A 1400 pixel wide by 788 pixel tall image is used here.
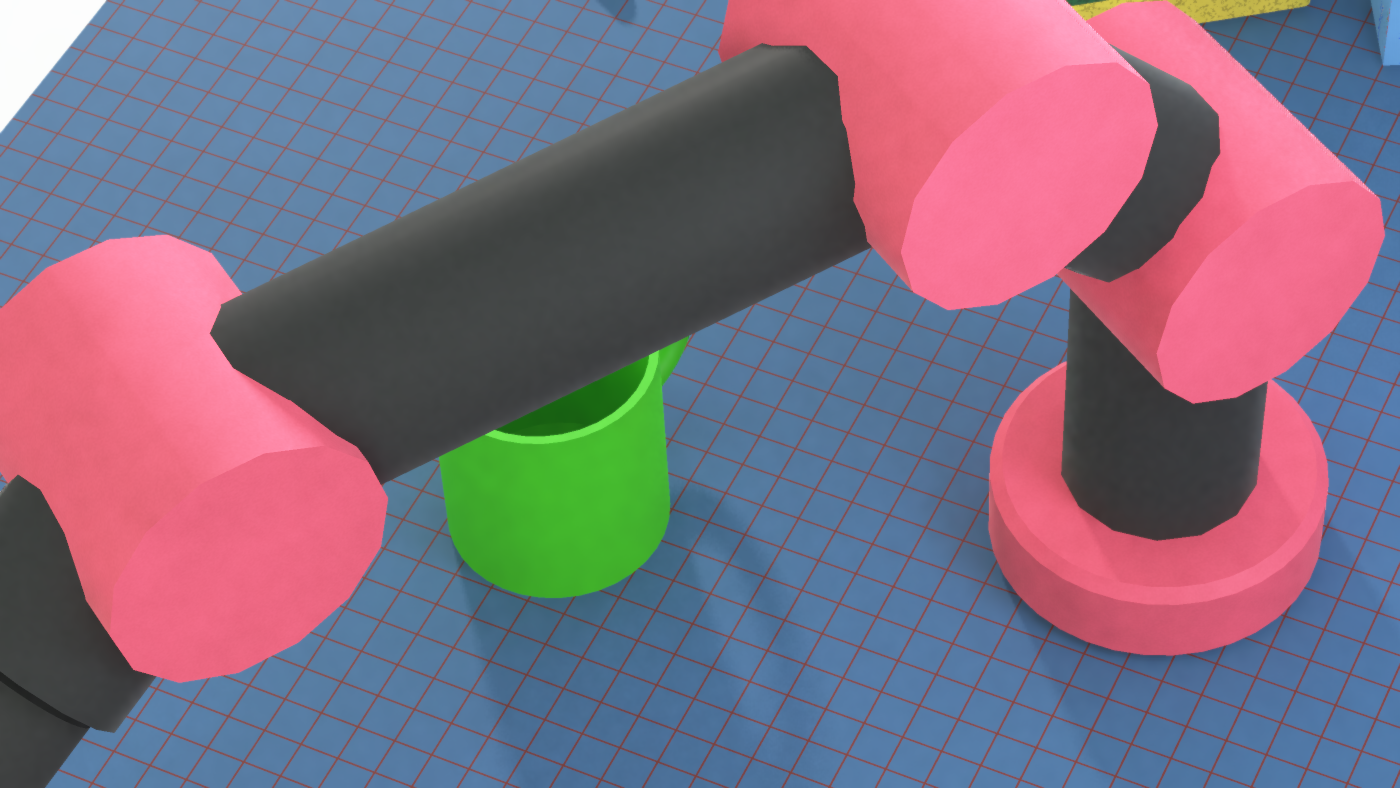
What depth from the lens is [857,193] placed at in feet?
3.456

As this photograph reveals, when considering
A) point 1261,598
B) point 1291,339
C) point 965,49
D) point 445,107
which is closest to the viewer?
point 965,49

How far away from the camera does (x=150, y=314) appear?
3.468ft

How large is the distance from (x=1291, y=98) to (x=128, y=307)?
533 millimetres

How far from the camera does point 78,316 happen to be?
3.470ft

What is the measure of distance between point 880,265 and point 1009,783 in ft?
0.734

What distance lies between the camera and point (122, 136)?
1445 millimetres

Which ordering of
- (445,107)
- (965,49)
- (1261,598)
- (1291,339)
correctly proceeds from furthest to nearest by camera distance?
(445,107)
(1261,598)
(1291,339)
(965,49)

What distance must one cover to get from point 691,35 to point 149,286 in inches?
17.34

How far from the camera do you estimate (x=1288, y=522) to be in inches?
49.80

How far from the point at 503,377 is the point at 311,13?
459mm

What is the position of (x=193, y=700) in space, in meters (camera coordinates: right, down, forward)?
(-0.164, 0.099, 1.280)

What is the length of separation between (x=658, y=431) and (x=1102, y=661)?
6.37 inches

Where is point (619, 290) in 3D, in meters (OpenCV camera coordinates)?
(-0.021, -0.028, 1.051)

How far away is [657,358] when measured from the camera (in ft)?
4.135

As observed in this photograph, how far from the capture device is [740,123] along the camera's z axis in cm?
105.2

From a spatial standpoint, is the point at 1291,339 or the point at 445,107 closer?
the point at 1291,339

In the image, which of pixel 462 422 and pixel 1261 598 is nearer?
pixel 462 422

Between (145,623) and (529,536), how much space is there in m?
0.250

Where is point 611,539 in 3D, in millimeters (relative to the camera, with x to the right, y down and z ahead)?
(-29, 47, 1286)

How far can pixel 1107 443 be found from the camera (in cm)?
123.7

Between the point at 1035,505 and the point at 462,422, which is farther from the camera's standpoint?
the point at 1035,505

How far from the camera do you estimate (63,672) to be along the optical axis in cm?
105.0
